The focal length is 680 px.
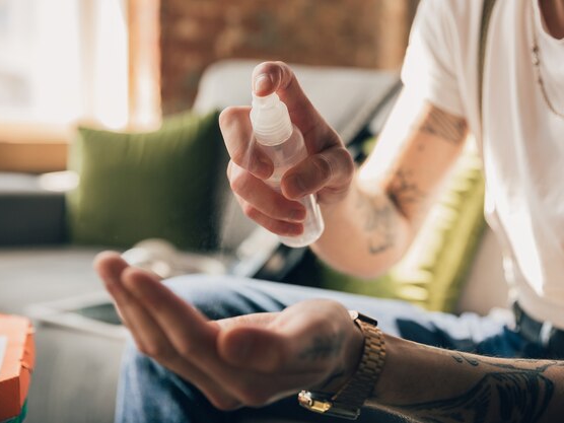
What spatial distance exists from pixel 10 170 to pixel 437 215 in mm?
1764

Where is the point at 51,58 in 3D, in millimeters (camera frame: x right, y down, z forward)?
(-928, -616, 2743)

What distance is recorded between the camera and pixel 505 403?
58 cm

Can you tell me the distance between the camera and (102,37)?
2688 millimetres

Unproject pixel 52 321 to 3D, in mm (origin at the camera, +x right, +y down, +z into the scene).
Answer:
(-393, 188, 1168)

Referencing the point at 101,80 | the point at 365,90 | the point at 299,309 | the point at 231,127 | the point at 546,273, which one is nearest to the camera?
the point at 299,309

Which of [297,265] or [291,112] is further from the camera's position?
[297,265]

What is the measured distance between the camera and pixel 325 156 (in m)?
0.66

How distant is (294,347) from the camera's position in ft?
1.48

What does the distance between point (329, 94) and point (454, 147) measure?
1.95 feet

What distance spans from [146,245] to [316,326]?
1.08 metres

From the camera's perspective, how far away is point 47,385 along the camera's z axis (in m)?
1.10

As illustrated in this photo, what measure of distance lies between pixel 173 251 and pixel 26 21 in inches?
64.9

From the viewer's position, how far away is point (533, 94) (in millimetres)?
816

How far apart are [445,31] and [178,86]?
1.76 metres

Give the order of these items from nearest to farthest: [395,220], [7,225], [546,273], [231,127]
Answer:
[231,127], [546,273], [395,220], [7,225]

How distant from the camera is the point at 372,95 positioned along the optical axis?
4.73ft

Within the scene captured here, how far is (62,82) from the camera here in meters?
2.75

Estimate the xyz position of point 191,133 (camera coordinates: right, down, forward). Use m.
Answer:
(-0.23, -0.19, 1.69)

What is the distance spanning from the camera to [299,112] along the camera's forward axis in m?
0.65

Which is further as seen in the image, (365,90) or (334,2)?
(334,2)

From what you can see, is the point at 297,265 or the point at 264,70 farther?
the point at 297,265

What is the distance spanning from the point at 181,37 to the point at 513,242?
76.6 inches
